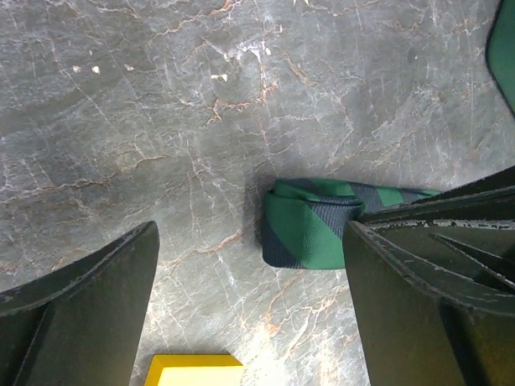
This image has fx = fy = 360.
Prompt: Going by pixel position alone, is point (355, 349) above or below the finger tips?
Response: Below.

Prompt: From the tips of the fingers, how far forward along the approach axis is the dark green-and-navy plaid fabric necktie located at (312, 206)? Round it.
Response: 1in.

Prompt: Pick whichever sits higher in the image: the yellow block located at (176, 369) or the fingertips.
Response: The fingertips.

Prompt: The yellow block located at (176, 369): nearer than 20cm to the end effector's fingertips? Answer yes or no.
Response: Yes.

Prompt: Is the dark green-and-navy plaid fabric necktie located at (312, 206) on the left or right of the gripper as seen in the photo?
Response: Right.

